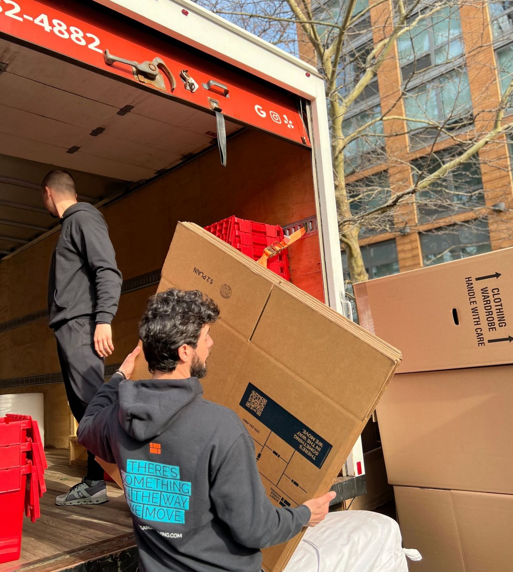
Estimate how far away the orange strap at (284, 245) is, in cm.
289.8
